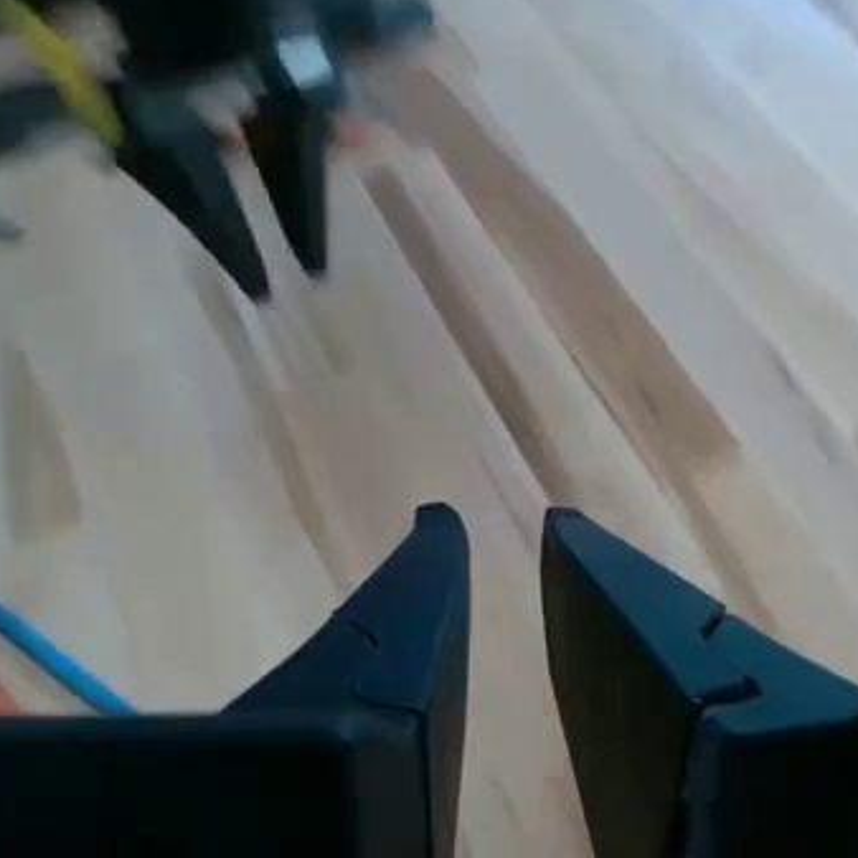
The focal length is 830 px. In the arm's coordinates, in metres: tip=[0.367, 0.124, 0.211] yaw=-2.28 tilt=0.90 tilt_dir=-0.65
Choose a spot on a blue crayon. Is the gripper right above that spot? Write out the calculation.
Blue crayon: at (6, 620)
Going straight down, the gripper lands at: (512, 762)
Error right in the image: about -0.198 m
Error up in the image: about 0.050 m
Image right, in the arm's axes = (cos(yaw), sin(yaw)) = (cos(-2.28), sin(-2.28)) = (-0.651, -0.759)
Image up, in the arm's axes = (-sin(yaw), cos(yaw)) = (0.759, -0.651)
Move = error right * image right + error up * image up = -0.198 * (-0.651, -0.759) + 0.050 * (0.759, -0.651) = (0.167, 0.118) m
Goal = tip + move = (0.367, 0.124) + (0.167, 0.118) = (0.534, 0.242) m
Distance to move = sqrt(0.167^2 + 0.118^2) = 0.204 m
Lined up (within 0.02 m)? 0.204 >= 0.02, so no
